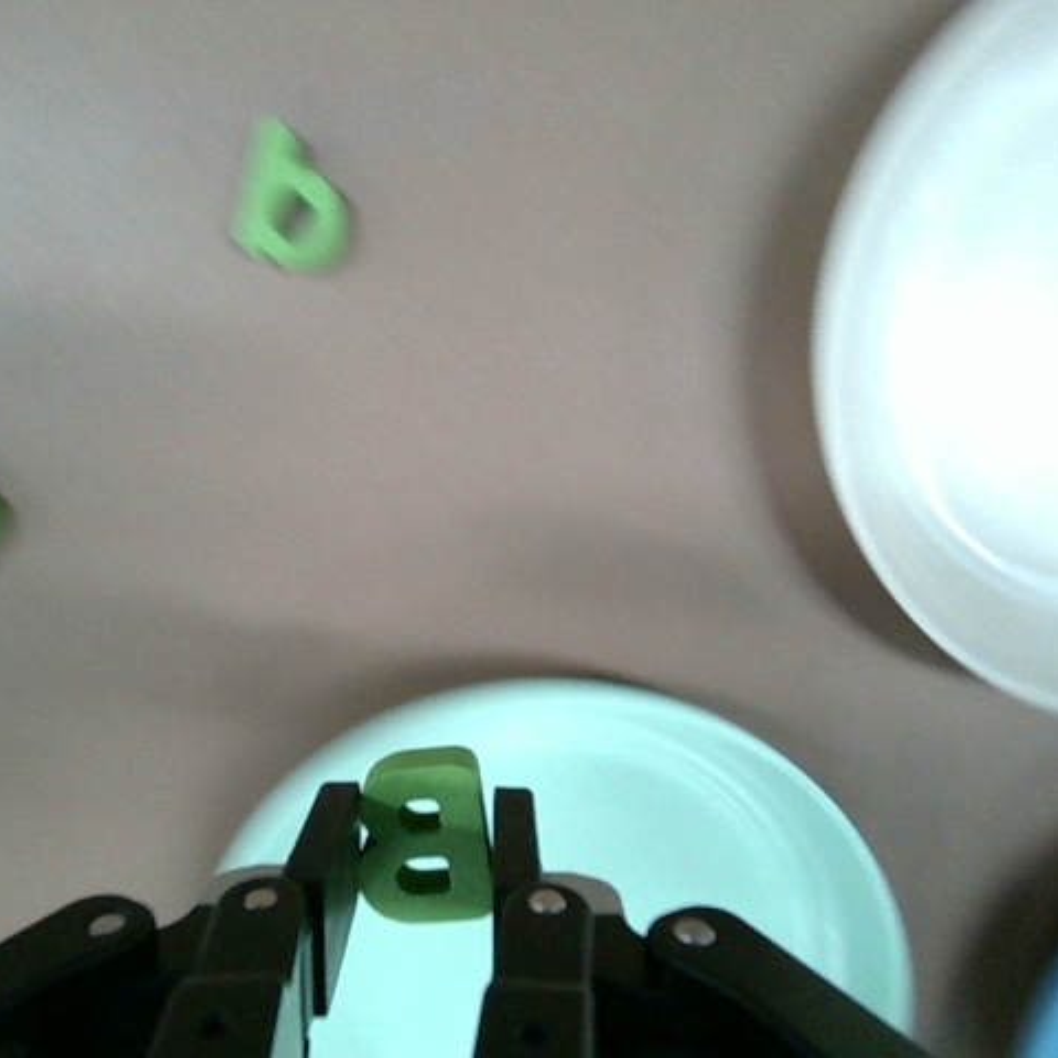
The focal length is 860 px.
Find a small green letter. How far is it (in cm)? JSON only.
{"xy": [274, 232], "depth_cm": 21.5}
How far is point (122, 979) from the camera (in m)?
0.10
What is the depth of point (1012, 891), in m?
0.26
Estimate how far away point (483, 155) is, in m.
0.22
